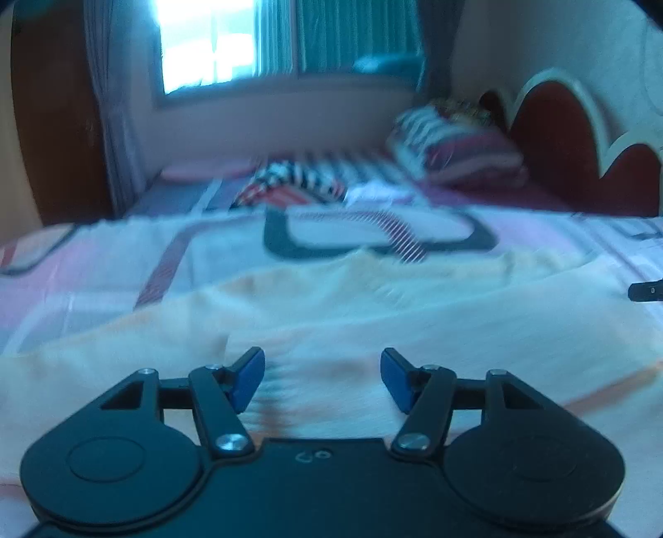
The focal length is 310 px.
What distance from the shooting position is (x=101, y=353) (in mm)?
174

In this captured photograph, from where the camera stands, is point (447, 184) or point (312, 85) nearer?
point (447, 184)

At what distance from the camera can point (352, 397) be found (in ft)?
0.52

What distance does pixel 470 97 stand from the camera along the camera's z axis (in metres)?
1.51

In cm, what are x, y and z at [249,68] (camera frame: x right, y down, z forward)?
(-45.6, -130.0, 152.2)

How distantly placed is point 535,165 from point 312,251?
4.871 ft

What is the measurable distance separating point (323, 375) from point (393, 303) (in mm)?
80

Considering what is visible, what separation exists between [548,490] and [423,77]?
6.350ft

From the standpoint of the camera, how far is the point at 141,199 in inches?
48.84

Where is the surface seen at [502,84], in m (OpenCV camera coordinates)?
(1.060, -1.167, 1.321)

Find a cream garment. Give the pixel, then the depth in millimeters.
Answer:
[373, 298], 225 millimeters

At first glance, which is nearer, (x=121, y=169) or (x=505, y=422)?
(x=505, y=422)

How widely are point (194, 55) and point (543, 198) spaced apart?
2094 mm

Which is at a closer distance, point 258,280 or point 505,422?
point 505,422

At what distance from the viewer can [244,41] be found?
55.60 inches

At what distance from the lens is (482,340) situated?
18.6cm

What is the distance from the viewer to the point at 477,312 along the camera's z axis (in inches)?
8.18

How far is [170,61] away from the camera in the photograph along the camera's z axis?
4.545 feet

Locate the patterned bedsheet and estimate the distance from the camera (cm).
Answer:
(104, 265), 27.6 cm
